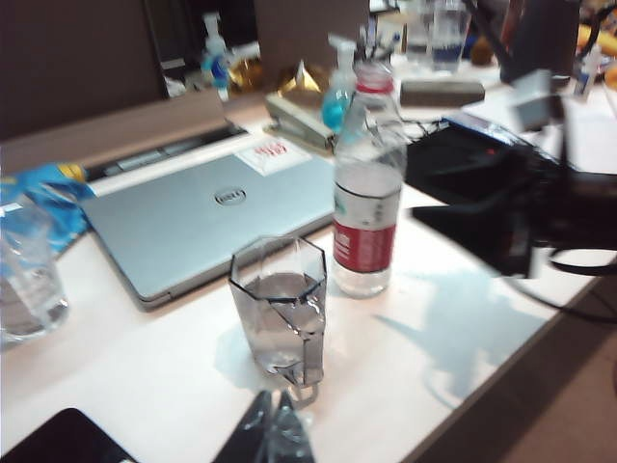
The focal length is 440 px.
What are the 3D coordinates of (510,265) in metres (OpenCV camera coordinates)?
(0.133, 0.023, 0.303)

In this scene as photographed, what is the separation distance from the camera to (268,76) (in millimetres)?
874

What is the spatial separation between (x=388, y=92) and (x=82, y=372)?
0.358 metres

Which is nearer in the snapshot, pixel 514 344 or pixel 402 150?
pixel 402 150

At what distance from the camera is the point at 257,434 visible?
0.279ft

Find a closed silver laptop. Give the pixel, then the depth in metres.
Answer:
[203,213], 0.545 metres

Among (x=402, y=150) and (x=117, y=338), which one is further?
(x=117, y=338)

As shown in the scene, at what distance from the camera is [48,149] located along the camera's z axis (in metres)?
0.668

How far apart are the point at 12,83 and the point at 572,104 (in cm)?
94.6

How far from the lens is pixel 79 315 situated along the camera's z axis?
44.2cm

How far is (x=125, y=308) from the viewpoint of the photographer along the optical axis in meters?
0.450

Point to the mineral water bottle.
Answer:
(366, 193)

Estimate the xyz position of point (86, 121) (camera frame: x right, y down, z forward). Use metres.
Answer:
(-0.363, -0.176, 0.694)

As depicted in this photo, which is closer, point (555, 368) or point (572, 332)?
point (555, 368)

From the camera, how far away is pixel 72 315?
0.443m

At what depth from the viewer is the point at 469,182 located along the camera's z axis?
0.366m

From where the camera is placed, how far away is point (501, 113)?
2.599 ft

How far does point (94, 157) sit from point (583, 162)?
2.499 feet

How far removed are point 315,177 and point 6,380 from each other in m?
0.410

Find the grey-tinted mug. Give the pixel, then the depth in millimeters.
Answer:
[281,309], 316 millimeters
